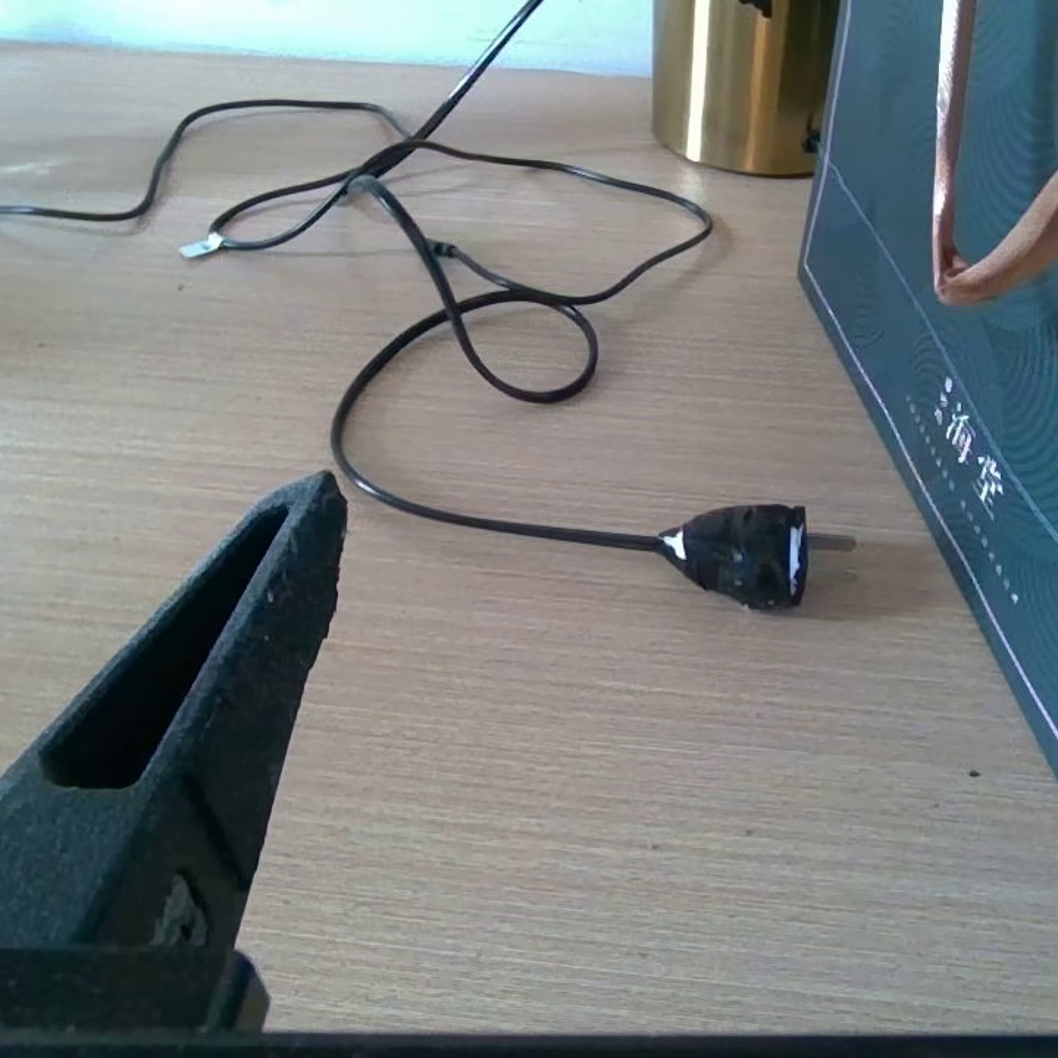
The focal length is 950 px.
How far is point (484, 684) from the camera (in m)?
0.272
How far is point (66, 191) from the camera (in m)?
0.472
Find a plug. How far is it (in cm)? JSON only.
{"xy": [736, 548], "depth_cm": 28.5}
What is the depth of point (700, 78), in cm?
46.5
